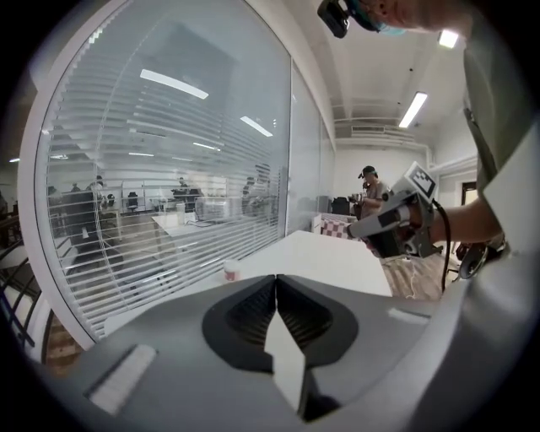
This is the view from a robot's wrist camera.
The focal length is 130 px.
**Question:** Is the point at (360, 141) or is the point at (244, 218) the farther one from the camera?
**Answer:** the point at (360, 141)

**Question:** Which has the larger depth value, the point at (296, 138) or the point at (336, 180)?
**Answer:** the point at (336, 180)

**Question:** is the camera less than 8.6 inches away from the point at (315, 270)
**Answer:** no

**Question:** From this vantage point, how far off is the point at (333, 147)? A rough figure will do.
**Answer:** 116 inches

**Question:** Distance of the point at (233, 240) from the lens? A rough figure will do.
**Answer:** 21 inches

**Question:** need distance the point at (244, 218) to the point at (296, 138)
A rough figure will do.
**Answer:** 31 inches

